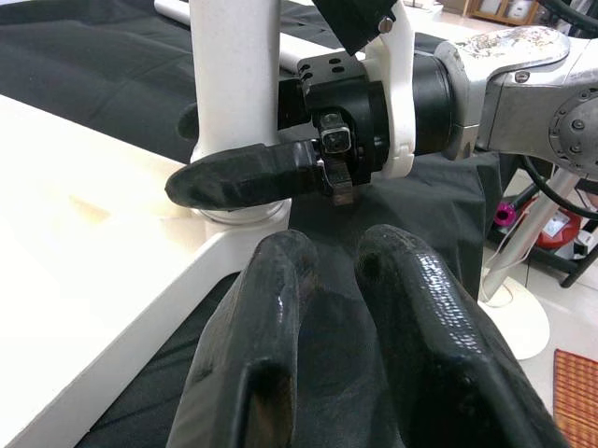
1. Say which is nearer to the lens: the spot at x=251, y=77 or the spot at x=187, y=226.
The spot at x=251, y=77.
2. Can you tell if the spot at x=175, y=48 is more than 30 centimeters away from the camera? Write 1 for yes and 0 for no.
1
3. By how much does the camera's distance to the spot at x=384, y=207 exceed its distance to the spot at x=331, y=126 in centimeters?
About 10.1 centimeters.
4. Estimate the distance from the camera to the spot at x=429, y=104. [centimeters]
About 17.3 centimeters.
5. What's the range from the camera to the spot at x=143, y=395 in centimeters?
About 15.1 centimeters.
